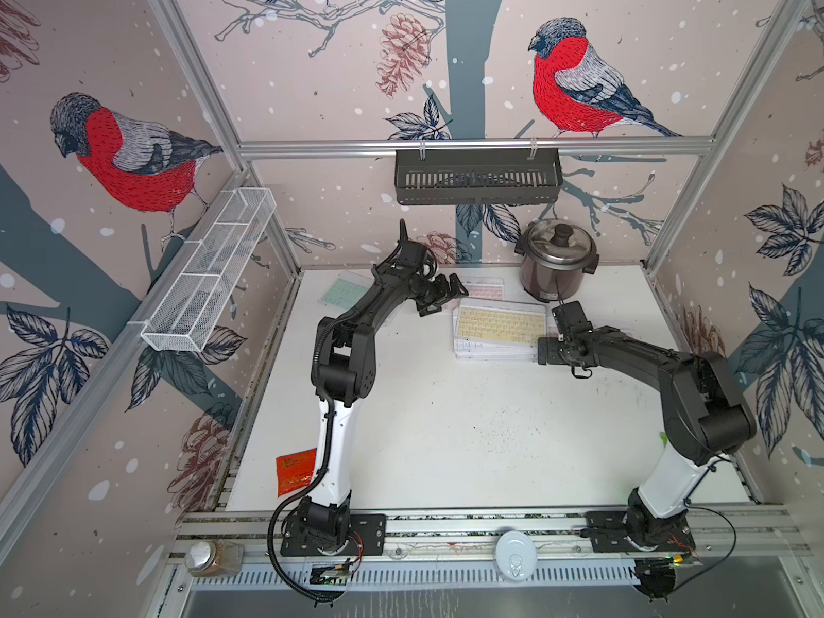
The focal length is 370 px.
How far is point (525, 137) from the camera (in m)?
0.949
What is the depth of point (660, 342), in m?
1.042
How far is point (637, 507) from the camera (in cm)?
67.2
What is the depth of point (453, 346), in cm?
100.6
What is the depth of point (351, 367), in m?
0.607
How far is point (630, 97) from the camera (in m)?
0.881
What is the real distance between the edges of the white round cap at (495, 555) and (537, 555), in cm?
7.7
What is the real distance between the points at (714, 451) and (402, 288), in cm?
56.6
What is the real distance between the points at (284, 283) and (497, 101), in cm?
86.7
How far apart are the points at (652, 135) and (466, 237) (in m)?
0.569
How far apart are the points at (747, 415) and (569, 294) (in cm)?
63.8
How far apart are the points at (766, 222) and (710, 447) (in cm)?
55.7
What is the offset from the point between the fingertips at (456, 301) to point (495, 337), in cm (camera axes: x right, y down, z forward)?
10.7, 9.8, -0.5
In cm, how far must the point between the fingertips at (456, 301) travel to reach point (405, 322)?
18.3
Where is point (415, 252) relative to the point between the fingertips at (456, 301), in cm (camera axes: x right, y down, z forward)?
-9.3, -11.2, -16.1
